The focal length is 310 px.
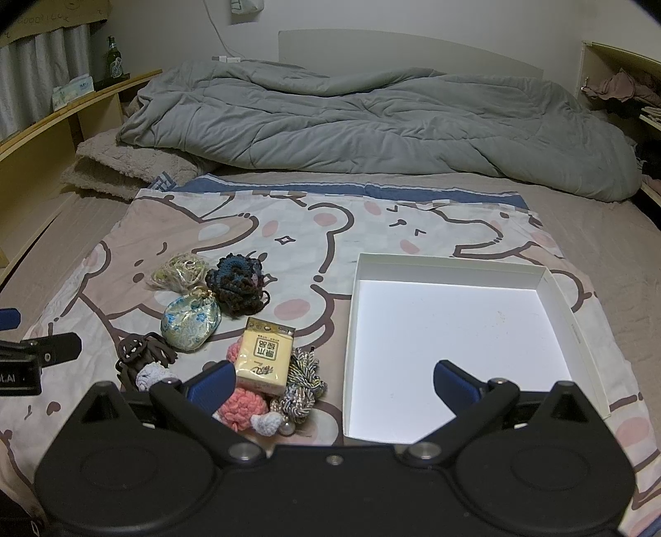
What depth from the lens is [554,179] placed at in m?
0.74

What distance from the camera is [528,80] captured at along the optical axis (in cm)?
81.8

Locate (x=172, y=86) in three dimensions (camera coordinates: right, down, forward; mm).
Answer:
(-551, -670, 756)

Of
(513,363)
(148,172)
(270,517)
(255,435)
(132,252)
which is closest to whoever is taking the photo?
(270,517)

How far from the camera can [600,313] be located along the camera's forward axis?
375 millimetres

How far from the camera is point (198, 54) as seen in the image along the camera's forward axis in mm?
951

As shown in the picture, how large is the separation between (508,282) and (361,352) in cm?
27.2

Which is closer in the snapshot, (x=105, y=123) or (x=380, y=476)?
(x=380, y=476)

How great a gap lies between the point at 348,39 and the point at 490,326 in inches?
46.41

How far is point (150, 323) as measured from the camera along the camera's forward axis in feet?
1.32

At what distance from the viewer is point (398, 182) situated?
2.399ft

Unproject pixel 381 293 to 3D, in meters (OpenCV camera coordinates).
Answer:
(0.064, 0.010, 0.444)

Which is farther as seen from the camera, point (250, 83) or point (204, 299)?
point (250, 83)

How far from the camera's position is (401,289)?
1.474 feet

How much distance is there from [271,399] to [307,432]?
0.175 ft

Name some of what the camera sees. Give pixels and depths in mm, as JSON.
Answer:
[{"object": "tissue pack", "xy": [265, 357], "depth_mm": 297}, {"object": "empty white tray", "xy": [455, 331], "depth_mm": 394}]

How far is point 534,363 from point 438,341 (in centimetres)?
14.4

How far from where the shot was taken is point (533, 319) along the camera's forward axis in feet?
1.32
